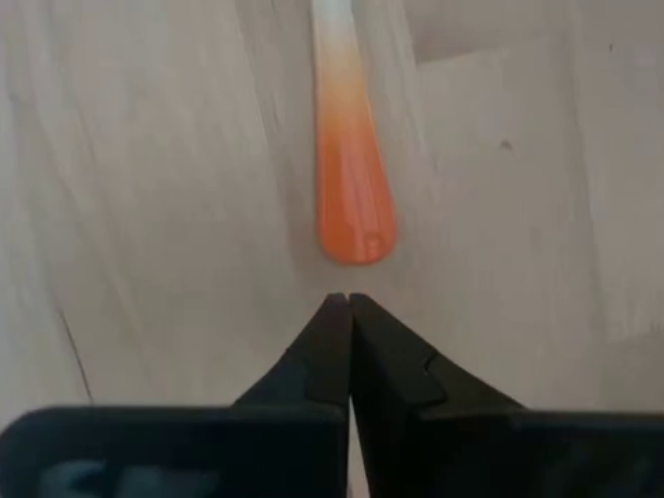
[request] how far the surface at [111, 368] from the surface at [657, 230]
(Unit: cm) Roughly is fine. Just the number.
[reply] 16
[request] How far does the surface at [493, 342] lie from the point of view of this shot, in cm? Roughly is fine. Just the number.
[reply] 13
[request] Find the distance between the orange handle at [356, 194] and the camera. (Unit: cm) Roughly is fine. Just the number.
[reply] 12
